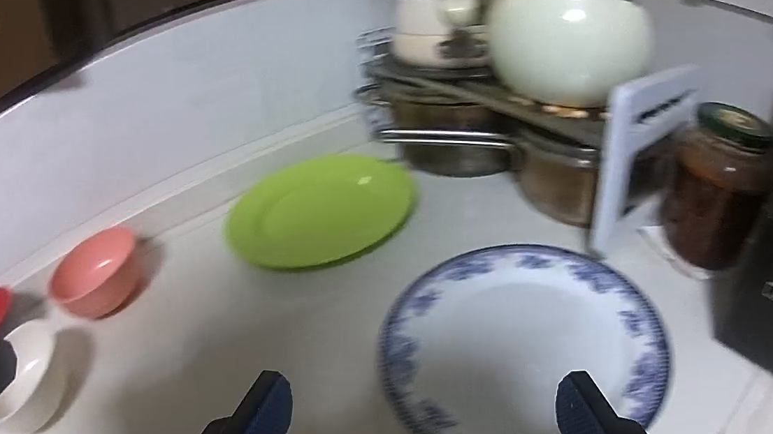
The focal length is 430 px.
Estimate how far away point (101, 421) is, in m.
0.28
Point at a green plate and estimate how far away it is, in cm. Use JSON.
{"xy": [321, 210], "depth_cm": 48.6}
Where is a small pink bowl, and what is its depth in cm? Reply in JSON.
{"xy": [108, 289], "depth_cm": 34.8}
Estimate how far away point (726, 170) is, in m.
0.29
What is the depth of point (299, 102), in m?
0.54
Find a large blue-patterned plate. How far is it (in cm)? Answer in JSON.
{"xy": [477, 345], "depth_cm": 32.2}
